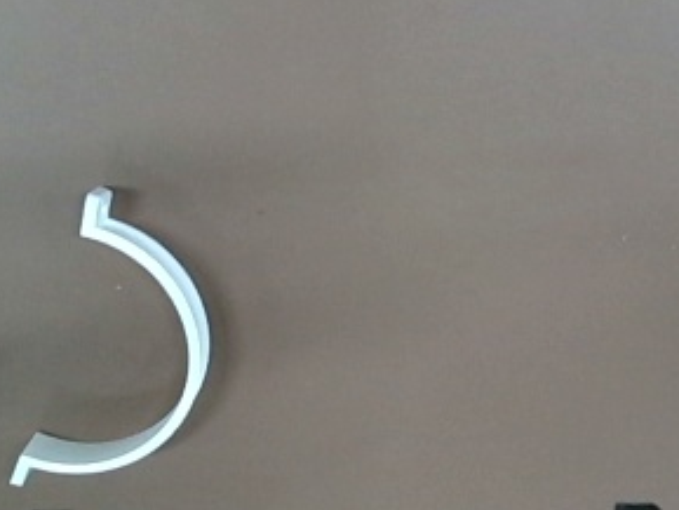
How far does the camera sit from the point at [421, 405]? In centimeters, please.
approximately 57.8cm
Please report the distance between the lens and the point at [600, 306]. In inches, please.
approximately 21.7in
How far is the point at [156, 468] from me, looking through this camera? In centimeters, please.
approximately 60.2cm
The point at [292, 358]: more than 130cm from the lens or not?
no
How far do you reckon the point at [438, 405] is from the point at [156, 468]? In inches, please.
approximately 7.3in
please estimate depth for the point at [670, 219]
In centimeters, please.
approximately 53.4cm
